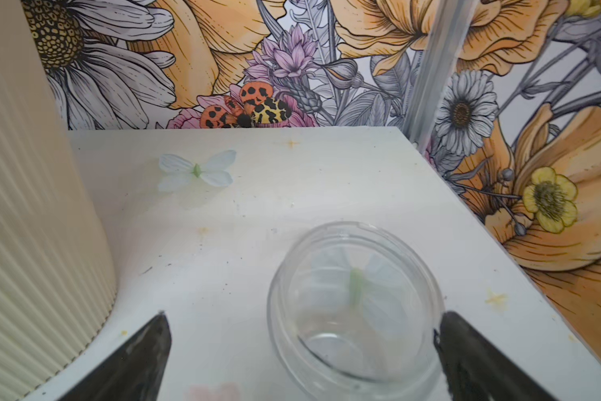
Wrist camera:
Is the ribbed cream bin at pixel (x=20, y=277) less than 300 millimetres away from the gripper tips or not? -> Yes.
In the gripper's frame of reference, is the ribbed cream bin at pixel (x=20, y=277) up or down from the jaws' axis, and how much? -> Down: 21 millimetres.
